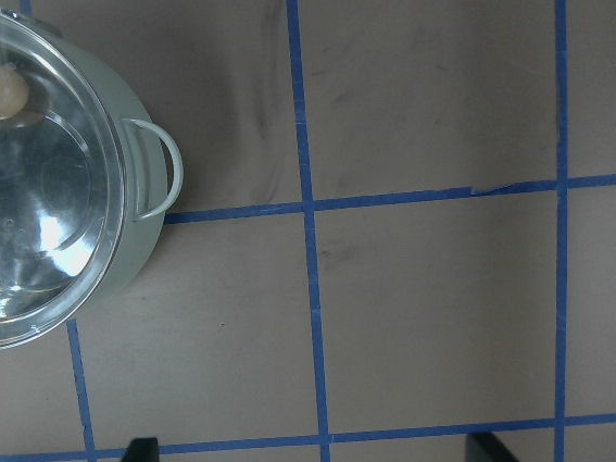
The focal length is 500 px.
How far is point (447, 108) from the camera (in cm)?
45.7
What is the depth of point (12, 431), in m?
0.523
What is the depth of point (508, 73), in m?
0.451
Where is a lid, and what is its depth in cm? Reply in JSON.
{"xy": [23, 173], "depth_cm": 43.1}
